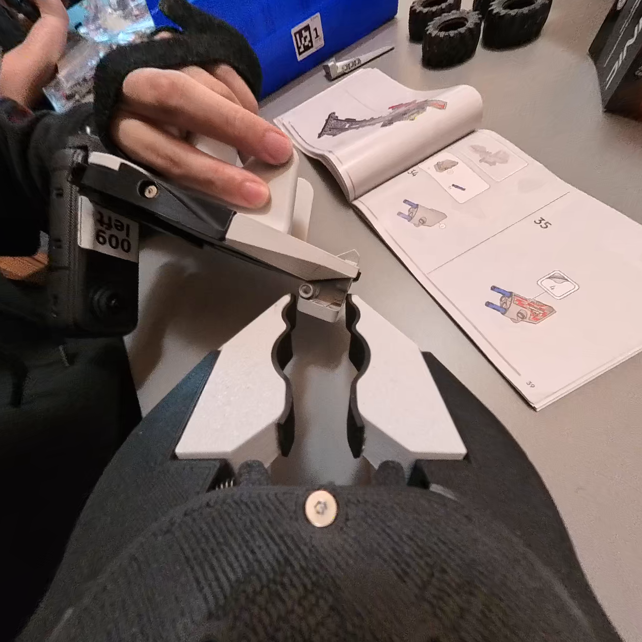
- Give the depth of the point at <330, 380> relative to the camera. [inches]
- 6.8in
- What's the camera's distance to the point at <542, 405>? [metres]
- 0.138m
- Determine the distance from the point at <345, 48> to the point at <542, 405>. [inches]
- 18.5in
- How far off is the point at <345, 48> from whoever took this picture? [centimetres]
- 35.9cm
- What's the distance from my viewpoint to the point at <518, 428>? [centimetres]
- 13.8cm
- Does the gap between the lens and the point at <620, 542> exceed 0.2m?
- No
